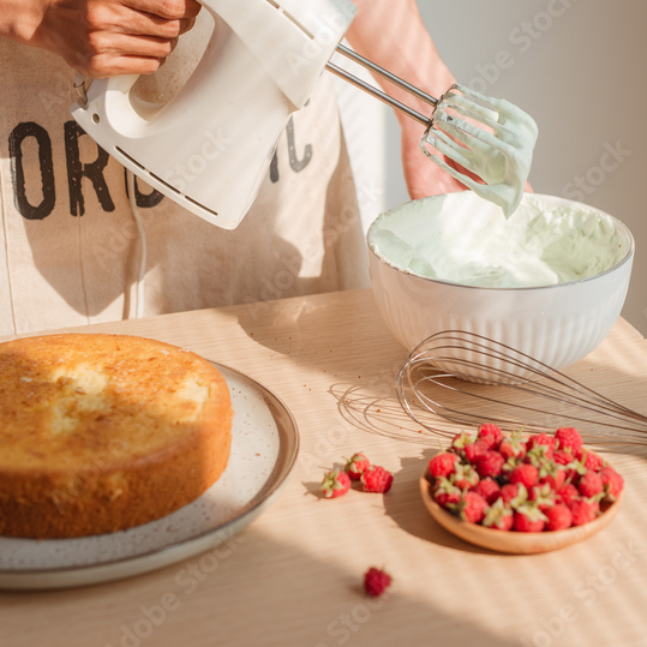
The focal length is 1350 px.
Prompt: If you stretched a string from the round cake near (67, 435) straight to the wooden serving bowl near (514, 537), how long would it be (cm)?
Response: 29.0 cm

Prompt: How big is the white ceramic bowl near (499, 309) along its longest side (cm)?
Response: 18.5 cm

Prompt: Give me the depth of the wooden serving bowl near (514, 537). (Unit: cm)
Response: 83.0 cm

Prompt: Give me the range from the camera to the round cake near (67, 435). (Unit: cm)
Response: 85.9 cm

